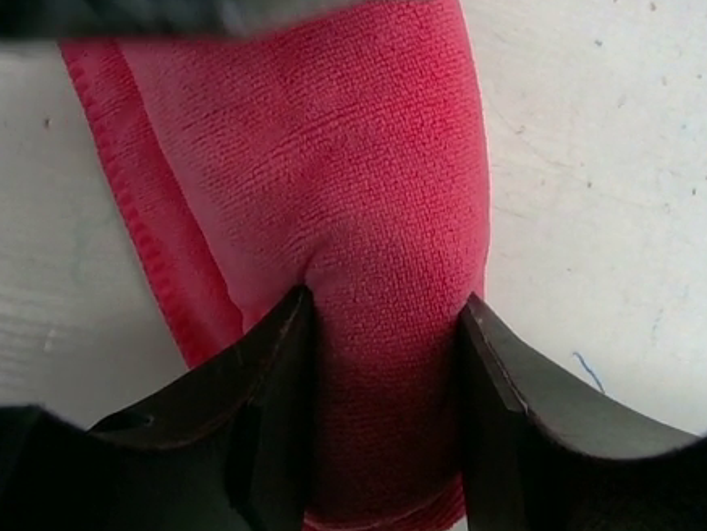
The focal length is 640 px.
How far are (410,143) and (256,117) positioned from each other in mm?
31

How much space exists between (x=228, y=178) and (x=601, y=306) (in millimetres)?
145

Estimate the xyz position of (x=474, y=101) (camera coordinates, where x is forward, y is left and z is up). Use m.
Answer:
(0.133, -0.026, 0.035)

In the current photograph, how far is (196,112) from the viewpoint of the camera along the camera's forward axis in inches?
5.16

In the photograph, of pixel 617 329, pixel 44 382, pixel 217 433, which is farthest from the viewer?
pixel 617 329

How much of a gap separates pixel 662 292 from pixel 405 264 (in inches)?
5.70

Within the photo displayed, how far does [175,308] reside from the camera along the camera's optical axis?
0.17 meters

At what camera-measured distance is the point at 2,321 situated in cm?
16.8

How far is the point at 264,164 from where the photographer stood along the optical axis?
128mm

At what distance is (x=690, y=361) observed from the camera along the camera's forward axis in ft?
0.76

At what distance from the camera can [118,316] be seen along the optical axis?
17.6 centimetres

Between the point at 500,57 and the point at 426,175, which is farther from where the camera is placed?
the point at 500,57

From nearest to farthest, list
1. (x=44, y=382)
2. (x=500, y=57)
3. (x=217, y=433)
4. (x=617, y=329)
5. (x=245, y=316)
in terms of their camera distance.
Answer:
(x=217, y=433), (x=245, y=316), (x=44, y=382), (x=500, y=57), (x=617, y=329)

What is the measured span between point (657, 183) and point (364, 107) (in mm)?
145

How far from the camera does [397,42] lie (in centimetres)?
12.4

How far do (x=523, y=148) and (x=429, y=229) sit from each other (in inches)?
3.77

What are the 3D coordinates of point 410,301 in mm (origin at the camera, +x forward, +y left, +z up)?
(124, -11, -7)

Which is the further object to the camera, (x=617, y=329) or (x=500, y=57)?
(x=617, y=329)

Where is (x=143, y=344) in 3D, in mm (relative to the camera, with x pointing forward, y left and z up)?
(178, 57, -21)

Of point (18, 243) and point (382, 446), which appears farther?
point (18, 243)

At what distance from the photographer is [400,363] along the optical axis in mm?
125

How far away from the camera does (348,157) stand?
0.12m

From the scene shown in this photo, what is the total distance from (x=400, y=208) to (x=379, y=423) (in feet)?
0.14
